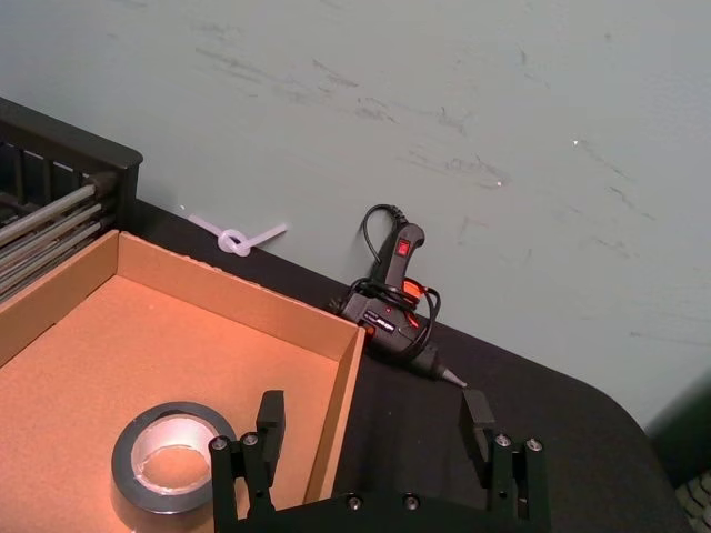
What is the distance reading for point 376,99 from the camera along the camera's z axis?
1.134ft

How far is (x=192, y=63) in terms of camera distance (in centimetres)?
36.2

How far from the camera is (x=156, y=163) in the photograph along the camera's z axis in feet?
1.37

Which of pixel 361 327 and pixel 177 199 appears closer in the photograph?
pixel 361 327

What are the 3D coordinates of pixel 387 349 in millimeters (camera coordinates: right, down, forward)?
(23, 61, 353)

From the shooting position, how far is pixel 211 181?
41.2 cm

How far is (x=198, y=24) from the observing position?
1.137 ft

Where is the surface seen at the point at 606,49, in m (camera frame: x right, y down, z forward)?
(0.171, -0.155, 0.300)

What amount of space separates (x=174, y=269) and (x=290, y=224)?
12.2 cm

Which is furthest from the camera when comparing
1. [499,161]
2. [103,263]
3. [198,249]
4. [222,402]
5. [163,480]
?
[198,249]

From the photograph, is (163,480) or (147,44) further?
(147,44)

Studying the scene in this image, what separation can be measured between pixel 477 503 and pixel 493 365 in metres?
0.15

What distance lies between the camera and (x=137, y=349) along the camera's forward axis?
0.958 ft

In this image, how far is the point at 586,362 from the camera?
1.400 ft

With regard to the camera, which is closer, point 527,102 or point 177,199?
point 527,102

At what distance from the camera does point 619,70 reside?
304 mm

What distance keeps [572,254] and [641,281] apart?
65 mm

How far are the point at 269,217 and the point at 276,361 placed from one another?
15.2cm

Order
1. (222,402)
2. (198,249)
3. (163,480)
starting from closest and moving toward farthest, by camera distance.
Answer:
(163,480) < (222,402) < (198,249)

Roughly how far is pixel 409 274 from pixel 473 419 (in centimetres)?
25.6

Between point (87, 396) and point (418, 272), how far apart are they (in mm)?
278

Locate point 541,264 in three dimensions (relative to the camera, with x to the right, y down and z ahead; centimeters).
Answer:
(16.2, -0.7, 38.5)

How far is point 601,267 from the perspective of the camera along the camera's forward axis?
0.38 metres
